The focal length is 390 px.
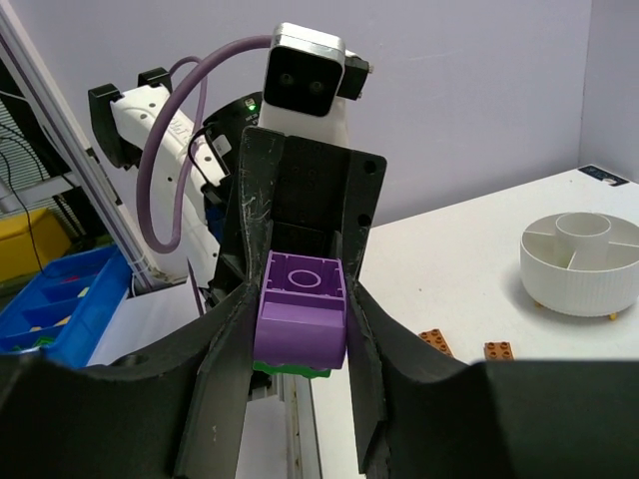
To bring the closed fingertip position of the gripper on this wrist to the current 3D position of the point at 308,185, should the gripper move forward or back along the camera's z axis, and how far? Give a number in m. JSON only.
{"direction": "forward", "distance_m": 0.084}

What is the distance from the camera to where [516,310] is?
22.63 inches

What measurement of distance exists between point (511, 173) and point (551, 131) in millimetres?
120

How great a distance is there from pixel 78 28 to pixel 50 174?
31.0 cm

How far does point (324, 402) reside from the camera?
0.53 m

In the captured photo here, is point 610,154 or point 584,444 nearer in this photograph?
point 584,444

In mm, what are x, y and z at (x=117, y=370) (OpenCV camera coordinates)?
(-33, 21, 63)

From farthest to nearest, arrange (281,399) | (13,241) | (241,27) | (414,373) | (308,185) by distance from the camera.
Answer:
(13,241), (241,27), (281,399), (308,185), (414,373)

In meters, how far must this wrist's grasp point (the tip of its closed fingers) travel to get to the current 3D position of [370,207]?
0.09

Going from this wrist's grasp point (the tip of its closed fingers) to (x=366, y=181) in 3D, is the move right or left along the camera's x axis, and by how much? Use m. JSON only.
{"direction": "right", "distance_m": 0.033}

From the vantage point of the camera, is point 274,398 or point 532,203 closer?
point 274,398

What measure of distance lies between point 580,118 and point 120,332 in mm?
1091

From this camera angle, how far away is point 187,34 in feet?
2.27

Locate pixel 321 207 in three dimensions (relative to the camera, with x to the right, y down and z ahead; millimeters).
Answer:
(1, -23, 237)

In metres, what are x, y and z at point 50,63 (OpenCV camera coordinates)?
(-0.474, -0.320, 0.680)

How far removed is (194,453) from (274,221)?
6.76 inches

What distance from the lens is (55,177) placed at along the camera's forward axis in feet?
2.64

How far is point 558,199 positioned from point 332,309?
0.82 m

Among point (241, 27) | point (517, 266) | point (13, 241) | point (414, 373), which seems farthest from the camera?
point (13, 241)

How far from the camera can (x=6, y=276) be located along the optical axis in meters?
2.46

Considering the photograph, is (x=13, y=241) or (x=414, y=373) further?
(x=13, y=241)

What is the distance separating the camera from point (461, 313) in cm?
59.9

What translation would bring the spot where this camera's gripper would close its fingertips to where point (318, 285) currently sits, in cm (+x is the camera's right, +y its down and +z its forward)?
(0.6, -0.1, 0.4)

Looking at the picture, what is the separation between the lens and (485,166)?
895mm

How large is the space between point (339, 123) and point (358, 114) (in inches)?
23.56

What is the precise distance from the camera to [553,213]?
2.488 feet

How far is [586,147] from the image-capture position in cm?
87.8
